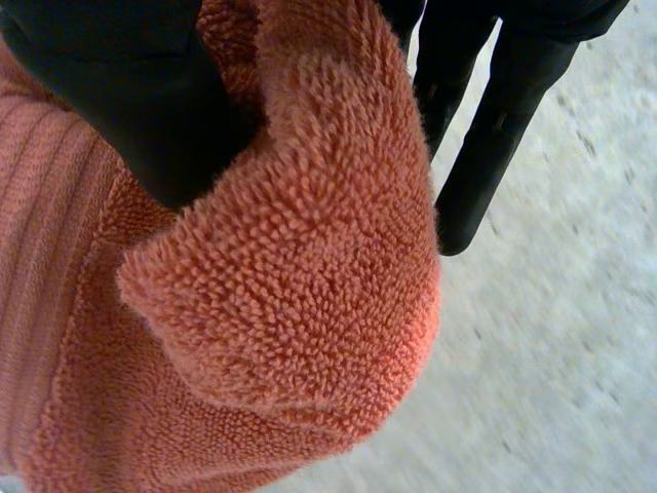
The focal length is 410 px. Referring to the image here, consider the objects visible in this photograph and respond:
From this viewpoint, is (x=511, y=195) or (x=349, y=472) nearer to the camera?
(x=349, y=472)

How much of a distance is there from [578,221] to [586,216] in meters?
0.02

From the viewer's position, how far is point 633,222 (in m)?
0.57

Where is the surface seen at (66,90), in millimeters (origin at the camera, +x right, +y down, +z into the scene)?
(-42, -25, 65)

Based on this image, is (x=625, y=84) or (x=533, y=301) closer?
(x=533, y=301)

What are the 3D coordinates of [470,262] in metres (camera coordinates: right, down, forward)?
(0.189, 0.025, 0.525)

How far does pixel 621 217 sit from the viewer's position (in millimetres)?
571

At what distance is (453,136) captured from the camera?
22.53 inches

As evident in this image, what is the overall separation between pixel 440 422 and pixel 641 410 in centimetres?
26.2

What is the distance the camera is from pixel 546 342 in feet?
1.67

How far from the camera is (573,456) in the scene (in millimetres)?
478

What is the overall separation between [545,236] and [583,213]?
0.242 feet

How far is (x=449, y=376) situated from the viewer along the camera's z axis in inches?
19.09

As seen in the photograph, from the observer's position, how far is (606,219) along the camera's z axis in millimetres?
567

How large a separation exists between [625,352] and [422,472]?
1.018 ft

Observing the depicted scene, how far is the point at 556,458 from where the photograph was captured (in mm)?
475

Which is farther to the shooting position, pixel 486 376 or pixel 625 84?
pixel 625 84
